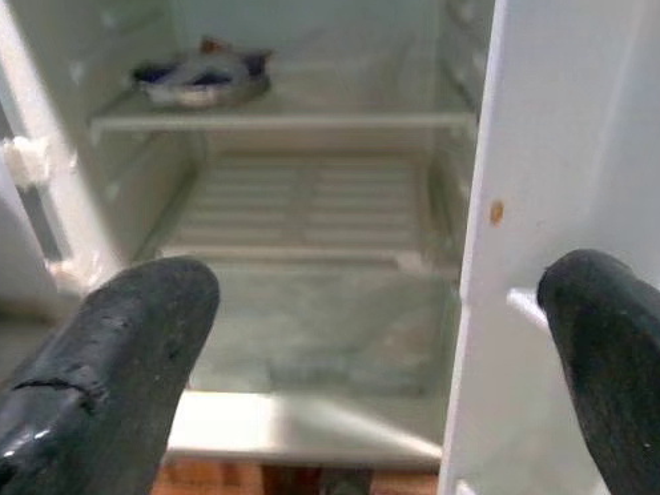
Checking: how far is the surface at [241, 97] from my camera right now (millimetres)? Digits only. 519
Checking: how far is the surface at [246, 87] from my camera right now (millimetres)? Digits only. 517
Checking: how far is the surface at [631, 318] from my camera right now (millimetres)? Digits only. 73
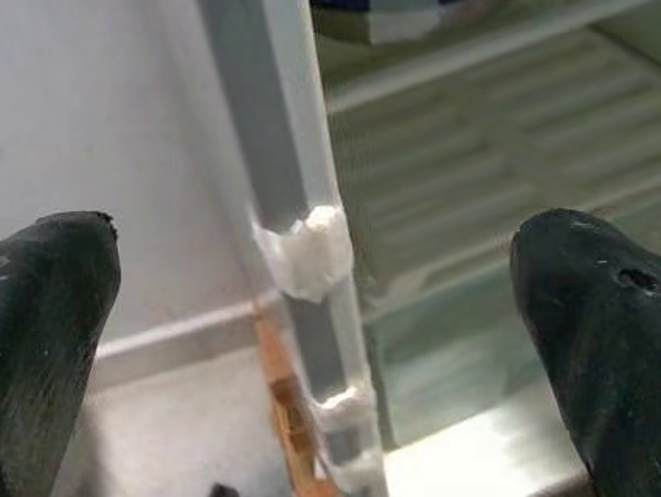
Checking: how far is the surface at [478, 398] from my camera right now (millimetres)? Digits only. 592
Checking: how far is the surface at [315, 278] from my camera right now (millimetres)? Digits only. 248
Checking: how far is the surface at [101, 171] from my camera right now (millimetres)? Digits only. 689
